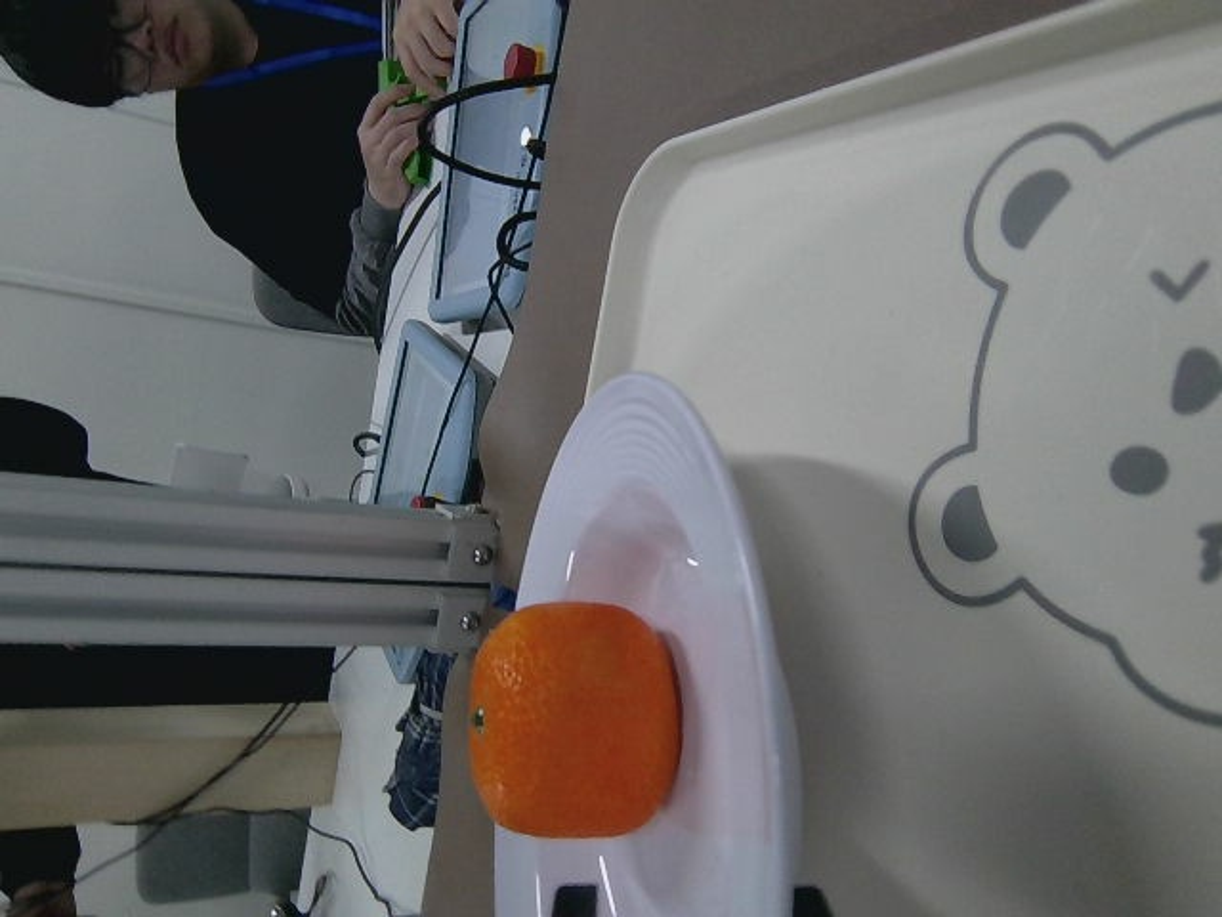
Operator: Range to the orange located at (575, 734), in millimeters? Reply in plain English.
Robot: The camera sees the orange located at (575, 734) at a depth of 209 mm.
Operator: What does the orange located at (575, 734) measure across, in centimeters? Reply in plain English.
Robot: The breadth of the orange located at (575, 734) is about 5.2 cm.
